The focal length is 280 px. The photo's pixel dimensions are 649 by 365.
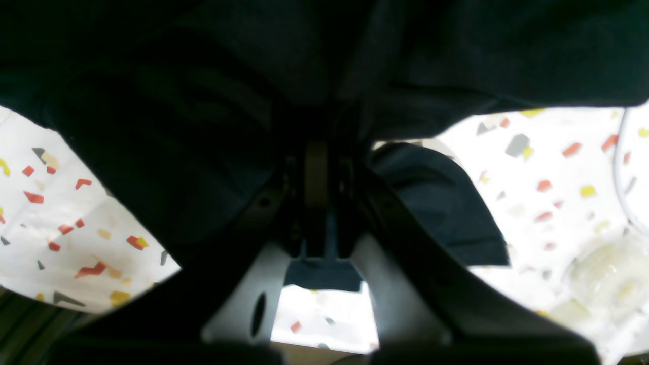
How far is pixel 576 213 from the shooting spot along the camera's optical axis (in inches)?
7.19

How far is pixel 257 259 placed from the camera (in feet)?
0.215

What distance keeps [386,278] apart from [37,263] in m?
0.255

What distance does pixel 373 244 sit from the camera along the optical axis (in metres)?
0.076

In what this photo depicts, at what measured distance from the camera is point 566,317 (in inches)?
8.66

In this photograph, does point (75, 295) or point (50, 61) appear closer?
point (50, 61)

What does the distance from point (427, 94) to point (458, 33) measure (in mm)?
27

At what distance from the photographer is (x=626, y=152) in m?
0.166

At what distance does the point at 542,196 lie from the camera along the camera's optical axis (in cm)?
17.8

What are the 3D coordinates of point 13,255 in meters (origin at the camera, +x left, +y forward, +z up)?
(0.220, 0.192, -0.052)

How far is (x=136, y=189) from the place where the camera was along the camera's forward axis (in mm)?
142

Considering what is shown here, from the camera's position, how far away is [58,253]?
7.55 inches

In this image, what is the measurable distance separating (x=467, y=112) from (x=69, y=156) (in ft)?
0.747

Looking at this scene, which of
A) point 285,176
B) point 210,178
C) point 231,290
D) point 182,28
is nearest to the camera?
point 231,290

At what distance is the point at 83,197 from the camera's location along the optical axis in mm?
176

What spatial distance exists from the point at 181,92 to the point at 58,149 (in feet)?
0.329

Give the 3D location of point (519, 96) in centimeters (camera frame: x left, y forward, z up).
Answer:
(-9.6, 13.5, 4.2)

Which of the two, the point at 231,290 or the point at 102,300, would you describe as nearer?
the point at 231,290

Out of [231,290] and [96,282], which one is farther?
[96,282]

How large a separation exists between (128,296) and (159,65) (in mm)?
170

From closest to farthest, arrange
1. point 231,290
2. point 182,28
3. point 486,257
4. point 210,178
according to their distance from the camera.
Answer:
point 231,290, point 182,28, point 210,178, point 486,257

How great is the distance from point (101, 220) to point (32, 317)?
0.111m

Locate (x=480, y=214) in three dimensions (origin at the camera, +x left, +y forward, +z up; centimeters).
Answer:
(-9.6, 17.1, -2.0)
